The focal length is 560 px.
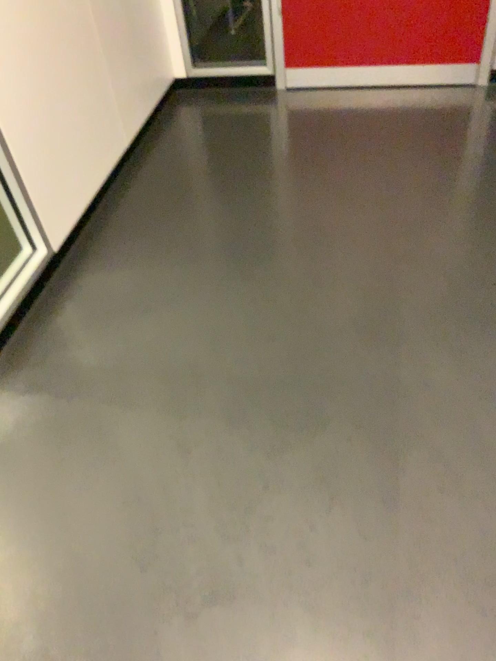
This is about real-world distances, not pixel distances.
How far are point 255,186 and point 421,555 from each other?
5.10ft

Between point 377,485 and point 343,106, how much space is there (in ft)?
6.72

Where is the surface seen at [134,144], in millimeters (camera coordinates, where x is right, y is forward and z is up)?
(-524, 2588, 833)

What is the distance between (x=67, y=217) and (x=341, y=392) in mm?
1228

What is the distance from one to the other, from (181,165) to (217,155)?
6.8 inches

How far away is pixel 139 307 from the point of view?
71.0 inches

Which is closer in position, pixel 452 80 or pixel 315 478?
pixel 315 478

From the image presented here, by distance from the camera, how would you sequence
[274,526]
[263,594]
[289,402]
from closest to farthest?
[263,594] < [274,526] < [289,402]

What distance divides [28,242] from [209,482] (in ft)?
3.49

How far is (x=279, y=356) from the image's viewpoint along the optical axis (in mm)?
1602

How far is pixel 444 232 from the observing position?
6.32ft

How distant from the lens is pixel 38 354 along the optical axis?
67.4 inches

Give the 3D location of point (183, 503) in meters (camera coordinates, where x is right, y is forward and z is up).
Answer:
(-0.15, 1.31, -0.42)

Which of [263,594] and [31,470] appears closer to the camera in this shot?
[263,594]

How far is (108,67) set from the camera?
2.30 meters

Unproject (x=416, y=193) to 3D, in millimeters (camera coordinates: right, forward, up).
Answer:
(641, 2109, 493)

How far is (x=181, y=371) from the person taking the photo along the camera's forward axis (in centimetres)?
160

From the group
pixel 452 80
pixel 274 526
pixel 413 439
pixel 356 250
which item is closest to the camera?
pixel 274 526

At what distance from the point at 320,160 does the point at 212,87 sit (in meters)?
0.99

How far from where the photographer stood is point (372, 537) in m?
1.21

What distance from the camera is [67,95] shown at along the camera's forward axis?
1.99 meters

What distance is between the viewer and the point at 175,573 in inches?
47.0

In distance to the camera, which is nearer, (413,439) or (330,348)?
(413,439)
